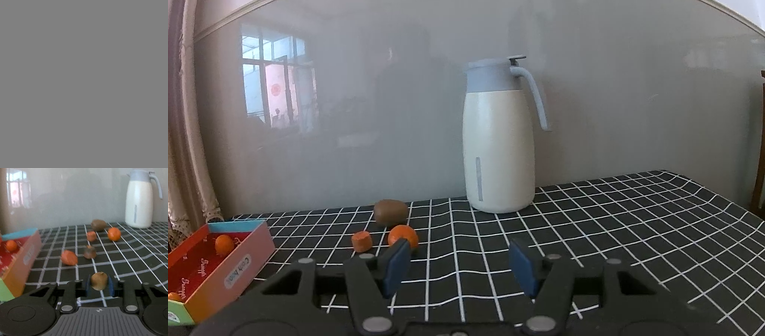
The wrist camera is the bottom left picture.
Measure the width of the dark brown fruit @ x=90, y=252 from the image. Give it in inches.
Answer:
1.2 in, roughly.
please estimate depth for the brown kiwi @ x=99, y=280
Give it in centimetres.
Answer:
12.1 cm.
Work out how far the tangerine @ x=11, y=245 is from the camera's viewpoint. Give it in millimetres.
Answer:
Close to 270 mm.
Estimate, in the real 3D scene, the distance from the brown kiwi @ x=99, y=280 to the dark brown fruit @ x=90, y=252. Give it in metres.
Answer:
Approximately 0.140 m.
